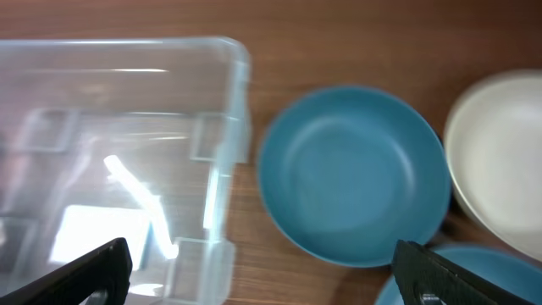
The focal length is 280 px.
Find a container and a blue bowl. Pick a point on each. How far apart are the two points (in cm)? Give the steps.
Container: at (124, 121), depth ≈ 40.5 cm
Blue bowl: at (354, 177), depth ≈ 34.0 cm
Difference across the image ≈ 32.8 cm
Depth difference = 40.5 − 34.0 = 6.5 cm
Total distance = √(difference across the image² + depth difference²) = √(32.8² + 6.5²) = 33.4 cm
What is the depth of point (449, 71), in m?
0.377
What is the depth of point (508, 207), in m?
0.308
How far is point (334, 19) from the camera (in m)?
0.430
